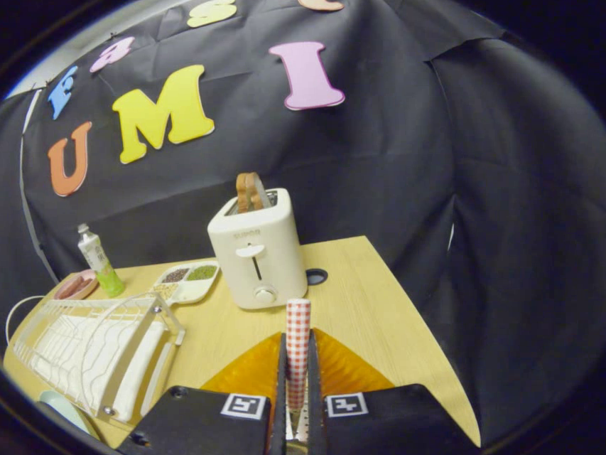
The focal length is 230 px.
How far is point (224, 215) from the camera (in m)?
0.341
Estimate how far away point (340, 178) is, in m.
0.607
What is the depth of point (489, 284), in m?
0.476
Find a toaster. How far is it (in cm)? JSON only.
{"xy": [253, 235], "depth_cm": 29.4}
